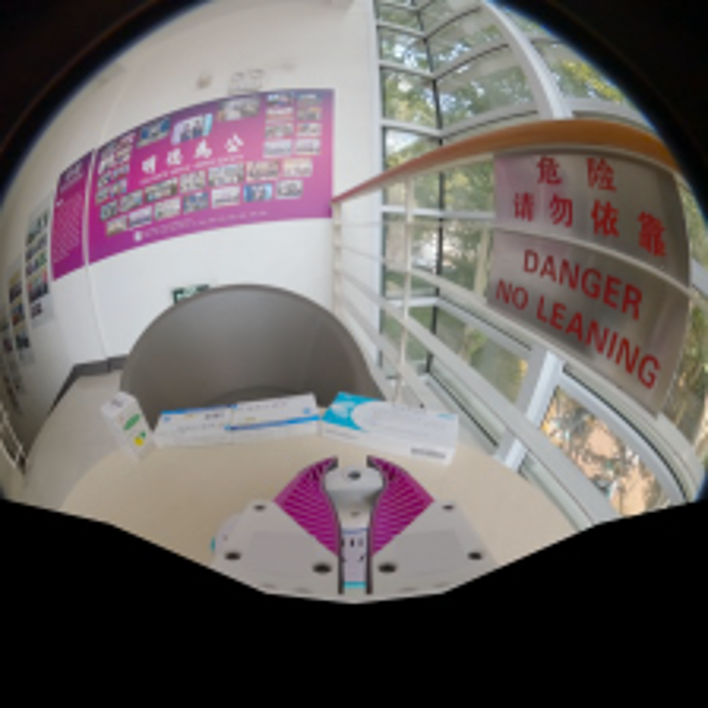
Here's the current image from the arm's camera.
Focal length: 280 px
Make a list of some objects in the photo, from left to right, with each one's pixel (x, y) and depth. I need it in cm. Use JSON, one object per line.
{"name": "green exit sign", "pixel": [178, 295], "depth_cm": 179.5}
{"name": "small white box", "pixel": [207, 425], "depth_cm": 30.7}
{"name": "gray chair", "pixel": [248, 342], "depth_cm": 90.1}
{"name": "long white box", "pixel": [292, 415], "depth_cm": 33.2}
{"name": "small white box", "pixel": [295, 415], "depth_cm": 33.2}
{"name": "small white box", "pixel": [421, 434], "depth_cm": 29.5}

